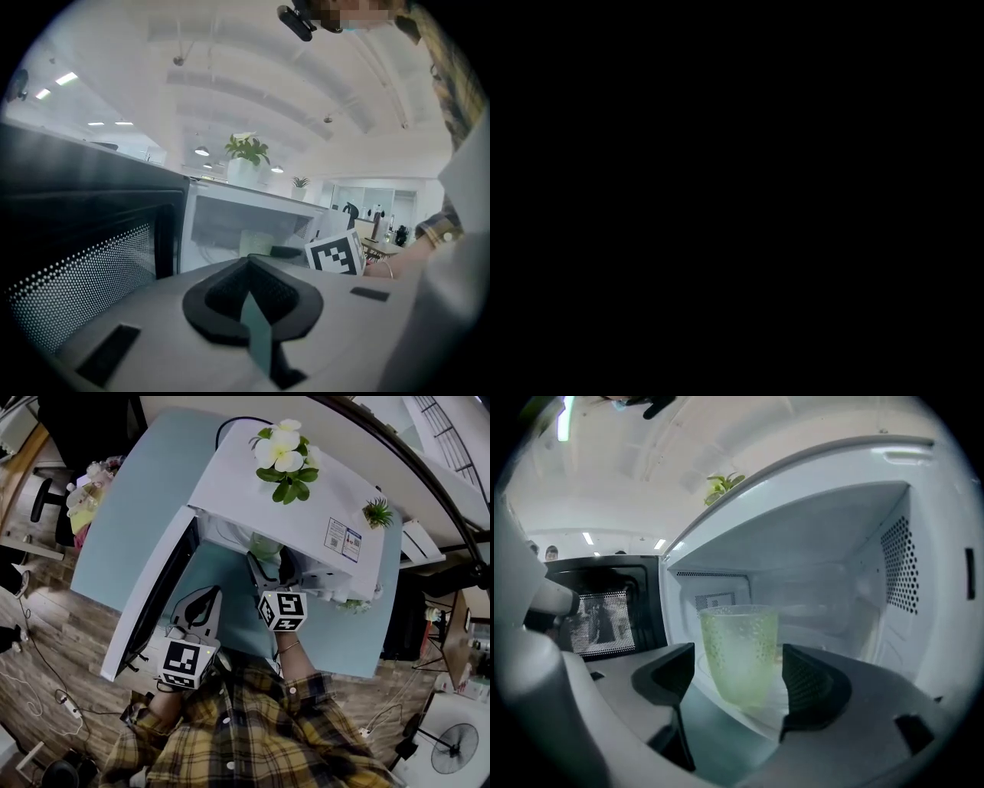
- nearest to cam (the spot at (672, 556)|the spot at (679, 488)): The spot at (672, 556)
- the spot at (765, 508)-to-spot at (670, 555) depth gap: 11 cm
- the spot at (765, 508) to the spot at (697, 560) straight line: 14 cm
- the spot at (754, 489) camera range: 6 cm
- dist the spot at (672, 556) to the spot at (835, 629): 38 cm
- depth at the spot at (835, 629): 23 cm
